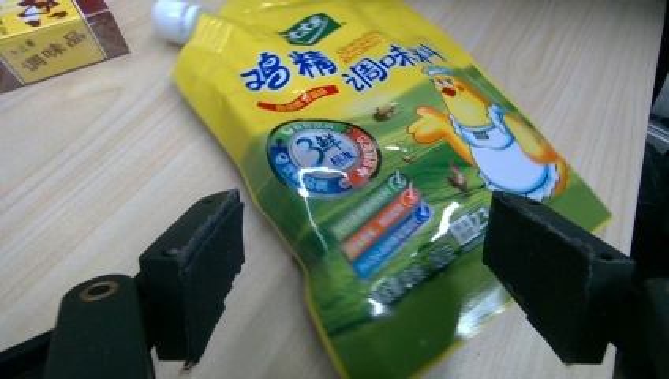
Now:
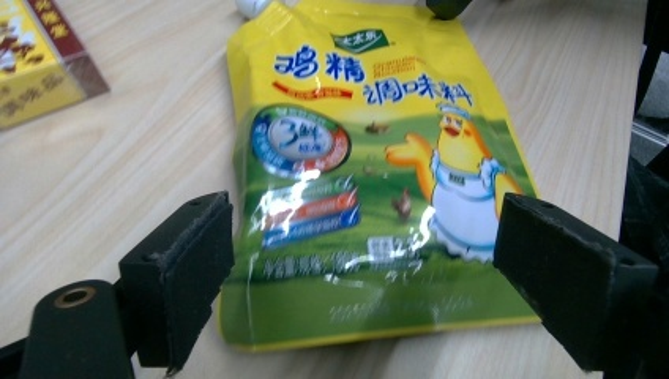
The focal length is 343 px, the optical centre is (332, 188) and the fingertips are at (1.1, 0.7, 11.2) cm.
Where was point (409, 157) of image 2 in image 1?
[433, 130]
